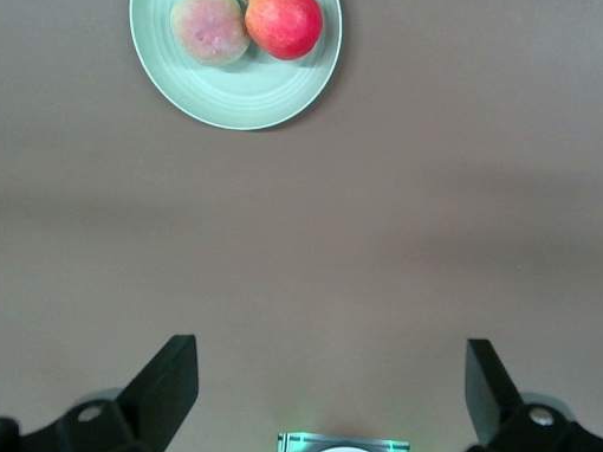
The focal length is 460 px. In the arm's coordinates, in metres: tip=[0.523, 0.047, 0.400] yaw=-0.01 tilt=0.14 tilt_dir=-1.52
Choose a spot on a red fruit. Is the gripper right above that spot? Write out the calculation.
Red fruit: at (283, 15)
Where the gripper would land: (350, 147)
Offset right in the image: about -0.061 m
Offset up in the image: about 0.143 m
Image right, in the arm's axes = (cos(yaw), sin(yaw)) = (cos(-0.01), sin(-0.01)) = (1.000, -0.010)
Image up, in the arm's axes = (-sin(yaw), cos(yaw)) = (0.010, 1.000)
Move = offset right * image right + offset up * image up = -0.061 * (1.000, -0.010) + 0.143 * (0.010, 1.000) = (-0.060, 0.144) m
Goal = tip + move = (0.523, 0.047) + (-0.060, 0.144) = (0.463, 0.191) m
Distance to move = sqrt((-0.060)^2 + 0.144^2) = 0.156 m
Lined up (within 0.02 m)? 0.156 >= 0.02, so no
